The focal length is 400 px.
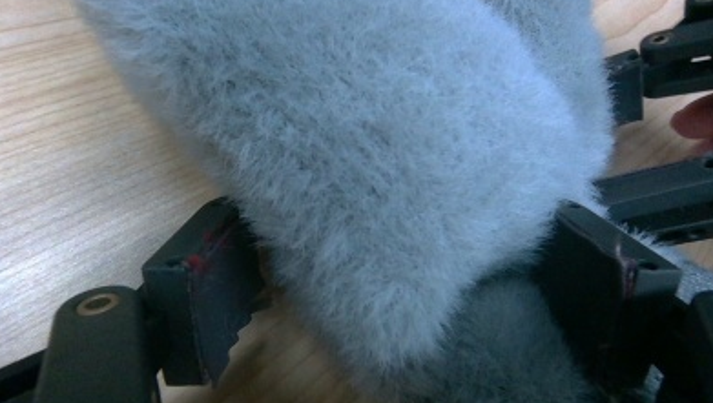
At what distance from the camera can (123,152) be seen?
0.109 meters

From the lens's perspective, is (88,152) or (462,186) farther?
(88,152)

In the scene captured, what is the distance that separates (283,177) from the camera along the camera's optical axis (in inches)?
2.83

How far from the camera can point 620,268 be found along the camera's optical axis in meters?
0.065

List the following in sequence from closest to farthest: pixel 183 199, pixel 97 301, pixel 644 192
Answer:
pixel 97 301 → pixel 644 192 → pixel 183 199

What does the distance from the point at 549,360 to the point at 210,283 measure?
64 mm

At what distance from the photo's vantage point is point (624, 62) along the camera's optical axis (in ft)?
0.429

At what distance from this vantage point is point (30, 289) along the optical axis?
91mm

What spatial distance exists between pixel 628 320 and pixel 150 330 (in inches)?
3.06

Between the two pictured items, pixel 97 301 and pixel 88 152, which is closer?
pixel 97 301

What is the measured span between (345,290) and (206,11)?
0.055 meters

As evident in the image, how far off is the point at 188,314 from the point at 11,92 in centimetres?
9.1

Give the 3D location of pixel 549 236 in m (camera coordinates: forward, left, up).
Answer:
(0.085, -0.041, -0.007)

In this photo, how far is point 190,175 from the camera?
11.2 cm

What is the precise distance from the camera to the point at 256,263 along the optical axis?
0.091 metres

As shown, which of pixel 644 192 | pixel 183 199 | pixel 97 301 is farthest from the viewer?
pixel 183 199

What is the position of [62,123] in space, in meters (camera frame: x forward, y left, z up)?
(0.106, 0.080, 0.021)

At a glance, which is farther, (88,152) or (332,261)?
(88,152)

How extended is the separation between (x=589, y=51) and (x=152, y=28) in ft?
0.394

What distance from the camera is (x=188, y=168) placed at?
11.3 cm

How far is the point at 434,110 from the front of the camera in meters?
0.076

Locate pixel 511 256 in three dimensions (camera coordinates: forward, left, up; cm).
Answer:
(8.4, -3.3, -1.2)

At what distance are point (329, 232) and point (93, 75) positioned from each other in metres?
0.093
